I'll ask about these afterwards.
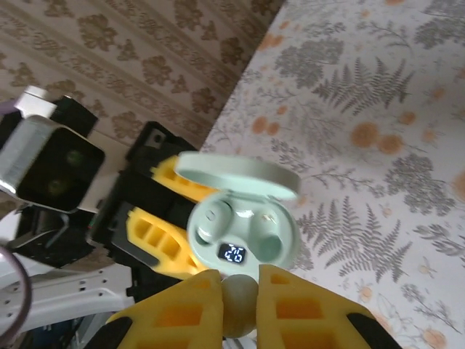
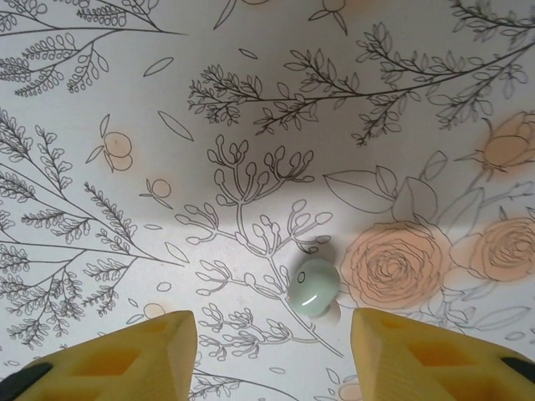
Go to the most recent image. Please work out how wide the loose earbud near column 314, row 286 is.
1.7 cm
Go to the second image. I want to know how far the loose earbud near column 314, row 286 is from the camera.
11.1 cm
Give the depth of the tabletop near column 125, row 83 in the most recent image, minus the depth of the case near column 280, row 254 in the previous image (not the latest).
-2.7 cm
